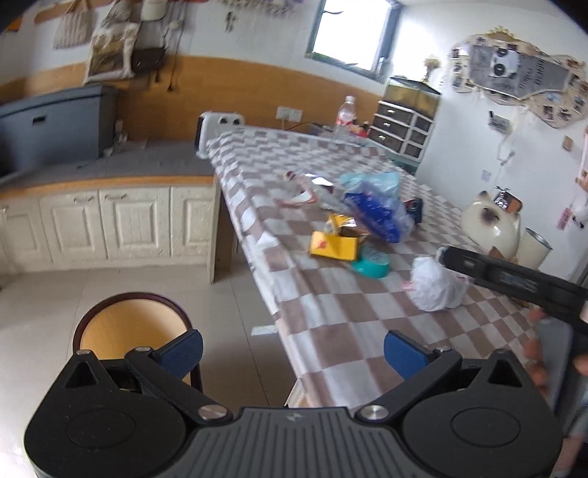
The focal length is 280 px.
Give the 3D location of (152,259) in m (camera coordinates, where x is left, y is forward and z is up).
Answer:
(0.727, 1.281, 0.049)

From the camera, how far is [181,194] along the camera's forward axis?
1133mm

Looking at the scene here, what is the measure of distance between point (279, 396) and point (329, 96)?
5.865ft

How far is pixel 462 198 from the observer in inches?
49.31

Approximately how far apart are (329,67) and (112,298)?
1.82 metres

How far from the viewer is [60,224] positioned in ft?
3.12

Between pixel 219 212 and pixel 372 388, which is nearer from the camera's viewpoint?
pixel 372 388

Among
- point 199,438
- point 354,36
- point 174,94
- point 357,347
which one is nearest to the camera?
point 199,438

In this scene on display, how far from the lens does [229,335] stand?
3.618ft

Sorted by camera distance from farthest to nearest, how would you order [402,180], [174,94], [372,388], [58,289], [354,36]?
[354,36], [174,94], [58,289], [402,180], [372,388]

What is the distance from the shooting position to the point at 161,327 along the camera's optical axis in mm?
557

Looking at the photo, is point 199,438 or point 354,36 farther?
point 354,36

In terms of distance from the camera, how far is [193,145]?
138.7 cm

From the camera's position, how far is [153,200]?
1097 millimetres

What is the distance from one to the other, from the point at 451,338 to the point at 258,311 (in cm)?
105.4

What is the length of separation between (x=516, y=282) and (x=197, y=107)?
171.9 centimetres

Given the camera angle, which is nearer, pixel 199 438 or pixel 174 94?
pixel 199 438

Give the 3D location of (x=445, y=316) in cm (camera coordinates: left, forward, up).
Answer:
(-17.9, 28.6, -5.6)

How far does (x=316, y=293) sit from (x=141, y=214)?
1.15 meters

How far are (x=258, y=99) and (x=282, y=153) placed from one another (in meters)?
1.06

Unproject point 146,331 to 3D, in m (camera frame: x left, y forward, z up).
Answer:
(0.344, 0.566, -0.148)

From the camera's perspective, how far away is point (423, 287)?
25.4 cm

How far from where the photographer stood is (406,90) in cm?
127.5
